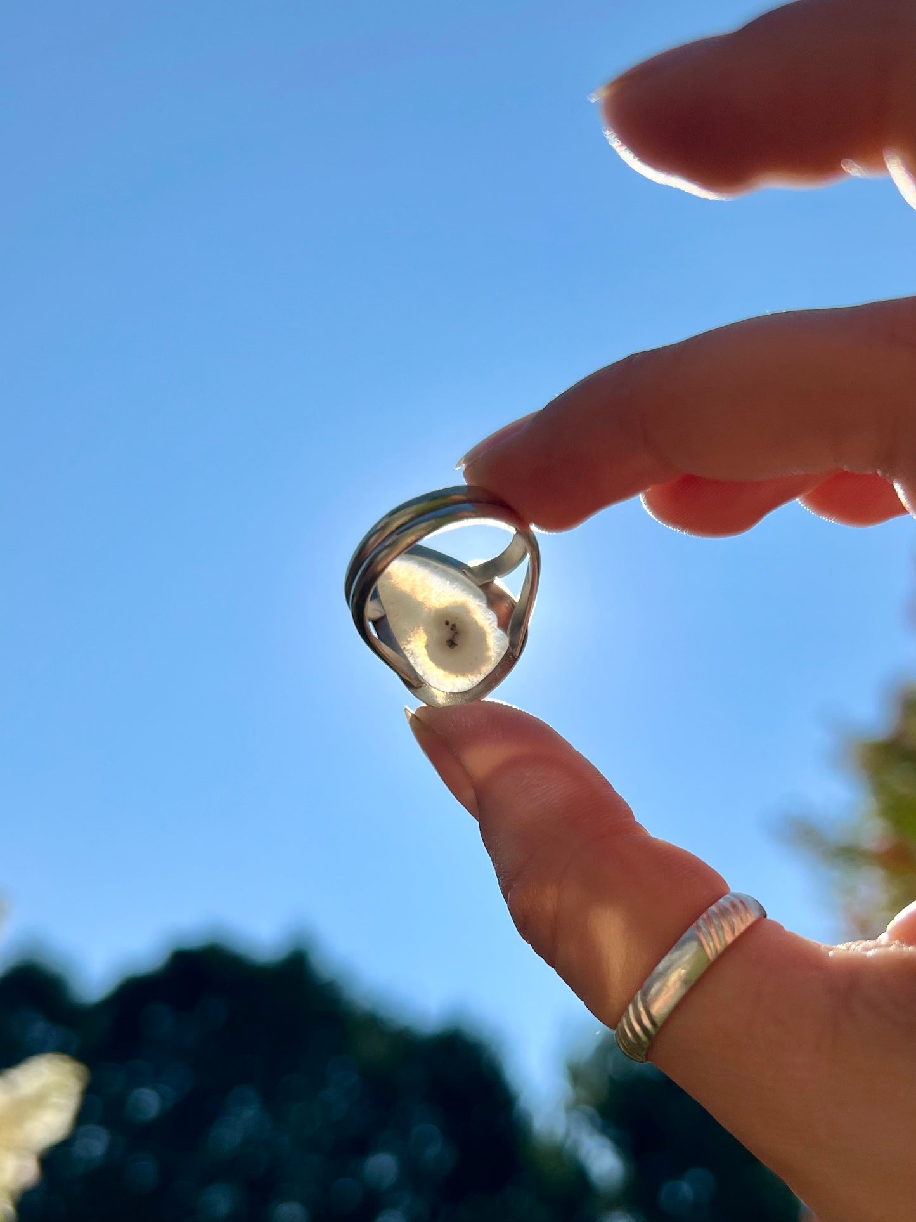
Would a ruler show the white druzy stone seen at [441, 622] as wider than 0.024 meters? Answer yes or no.

no

Would a ruler show the silver ring seen at [442, 598] as wider than 0.012 meters? Answer yes or no.

yes

Between the grooved silver ring seen at [683, 971] and the silver ring seen at [442, 598], what's closest to the camera?

the grooved silver ring

